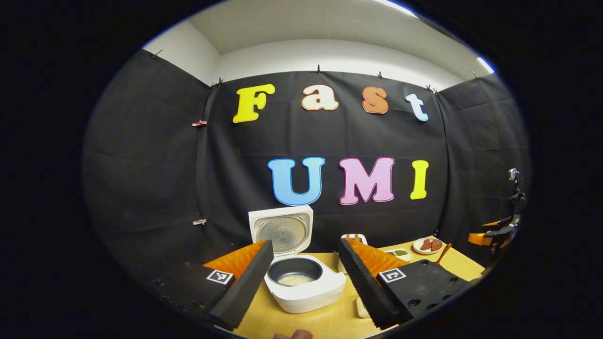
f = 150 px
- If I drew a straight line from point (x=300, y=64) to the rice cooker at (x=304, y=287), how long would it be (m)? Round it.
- Just about 1.49 meters.
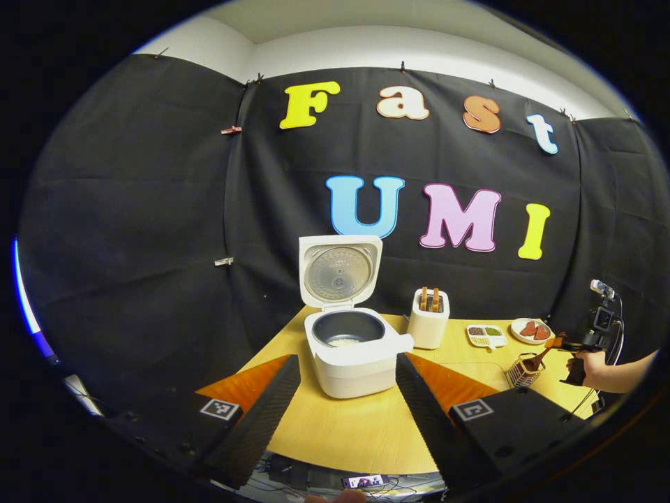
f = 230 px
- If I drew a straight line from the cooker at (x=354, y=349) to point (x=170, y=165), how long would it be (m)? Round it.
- Just about 0.98 meters.
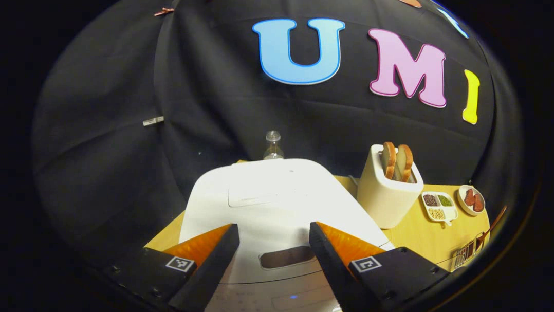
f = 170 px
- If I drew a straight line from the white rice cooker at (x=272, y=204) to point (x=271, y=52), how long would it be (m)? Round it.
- Just about 0.53 meters.
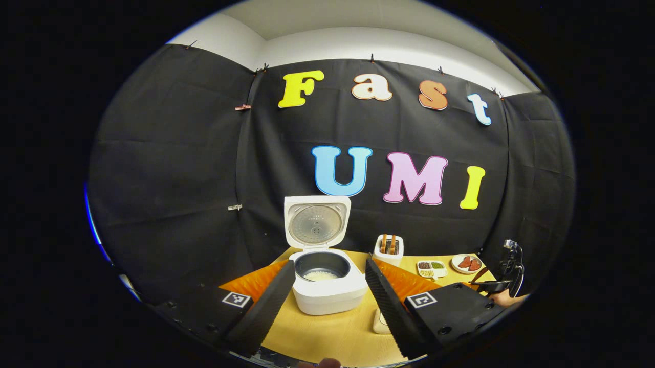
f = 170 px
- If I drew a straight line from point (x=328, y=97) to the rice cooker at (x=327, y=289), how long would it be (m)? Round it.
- Just about 1.04 meters.
